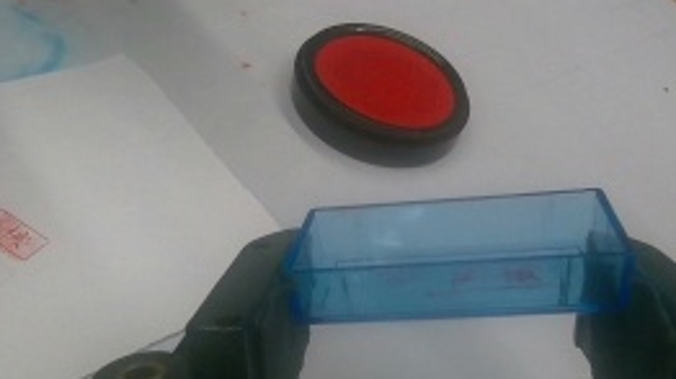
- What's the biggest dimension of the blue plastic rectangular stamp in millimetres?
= 47
